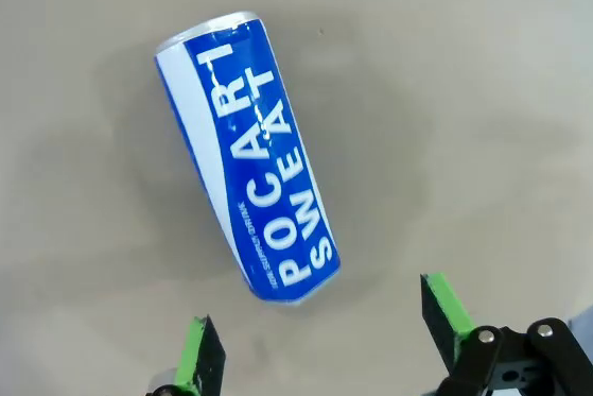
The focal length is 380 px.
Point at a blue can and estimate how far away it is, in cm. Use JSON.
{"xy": [219, 70], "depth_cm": 14.9}
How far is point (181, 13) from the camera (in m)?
0.177
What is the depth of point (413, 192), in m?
0.241
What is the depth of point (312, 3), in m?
0.193
